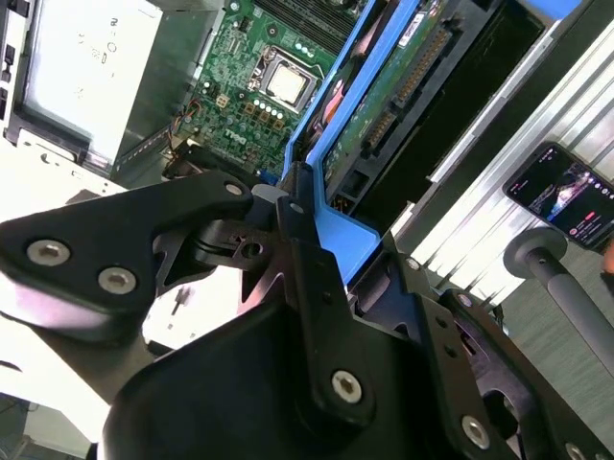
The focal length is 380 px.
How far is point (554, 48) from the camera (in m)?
0.244
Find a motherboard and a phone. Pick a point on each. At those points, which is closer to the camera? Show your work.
Motherboard: at (265, 71), depth ≈ 40.3 cm
Phone: at (553, 186), depth ≈ 45.7 cm
Compare the depths: 40.3 < 45.7
Closer to the camera: motherboard
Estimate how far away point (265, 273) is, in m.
0.104
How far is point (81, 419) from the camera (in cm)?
6.7
